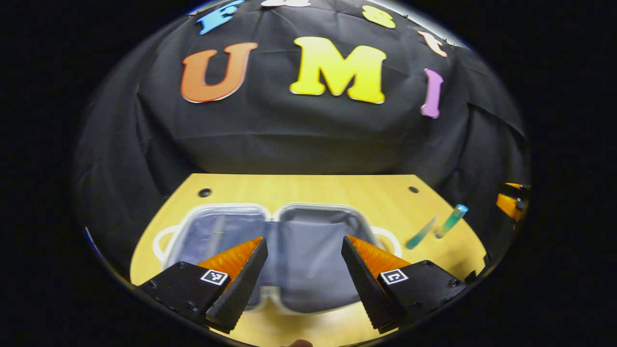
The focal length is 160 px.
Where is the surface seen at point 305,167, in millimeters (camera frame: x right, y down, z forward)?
(-8, -31, 567)

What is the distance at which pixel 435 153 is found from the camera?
584 millimetres

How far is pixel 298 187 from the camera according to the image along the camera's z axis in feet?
1.696

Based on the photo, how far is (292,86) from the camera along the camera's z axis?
41.1cm

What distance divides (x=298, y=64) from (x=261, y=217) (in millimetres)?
524

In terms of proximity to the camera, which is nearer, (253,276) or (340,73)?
(253,276)

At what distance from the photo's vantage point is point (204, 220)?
27.3cm

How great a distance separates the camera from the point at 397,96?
0.447 metres

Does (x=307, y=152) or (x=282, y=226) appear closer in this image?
(x=282, y=226)

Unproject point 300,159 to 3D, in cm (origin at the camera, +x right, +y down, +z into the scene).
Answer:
(-2.7, -6.5, 54.4)

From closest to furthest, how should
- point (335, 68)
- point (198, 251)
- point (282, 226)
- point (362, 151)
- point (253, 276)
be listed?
point (253, 276), point (198, 251), point (282, 226), point (335, 68), point (362, 151)

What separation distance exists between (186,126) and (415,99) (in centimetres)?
92.0

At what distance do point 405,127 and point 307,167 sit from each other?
458 mm

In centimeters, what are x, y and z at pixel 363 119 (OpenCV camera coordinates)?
(19.9, -22.7, 48.7)

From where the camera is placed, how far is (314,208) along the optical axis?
13.64 inches

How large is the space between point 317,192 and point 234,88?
0.490m

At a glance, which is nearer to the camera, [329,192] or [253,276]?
[253,276]

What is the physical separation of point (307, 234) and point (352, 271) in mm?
247

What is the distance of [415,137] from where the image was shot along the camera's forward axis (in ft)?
1.772

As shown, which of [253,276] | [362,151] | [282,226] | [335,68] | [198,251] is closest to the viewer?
[253,276]

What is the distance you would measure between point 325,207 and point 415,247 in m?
0.287

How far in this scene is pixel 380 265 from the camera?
0.078m

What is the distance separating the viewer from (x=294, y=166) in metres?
0.558
